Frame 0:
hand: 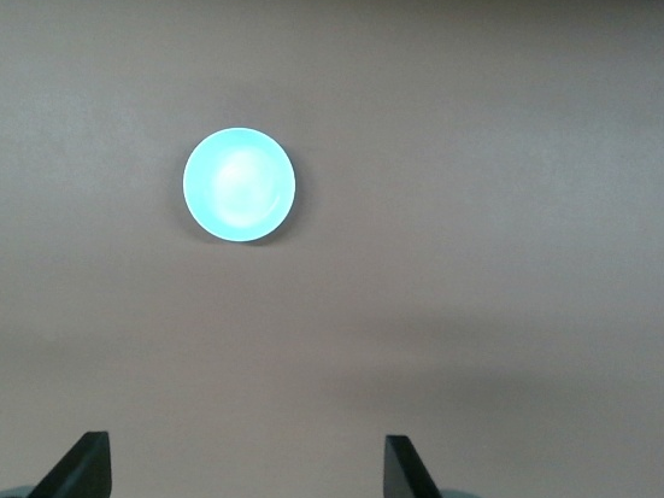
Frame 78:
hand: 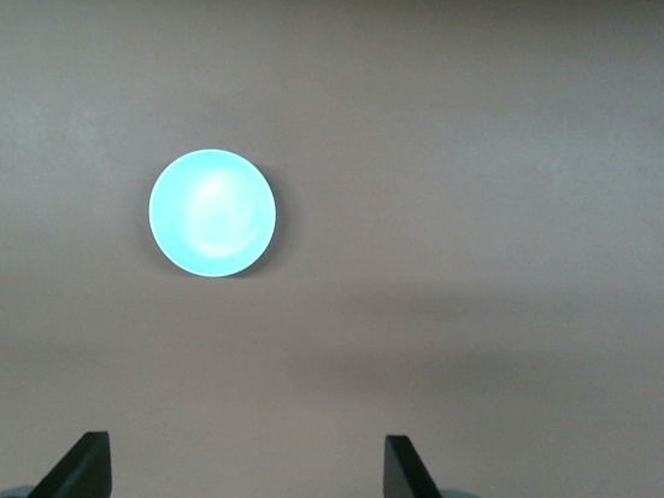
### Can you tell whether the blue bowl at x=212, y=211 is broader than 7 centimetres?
yes

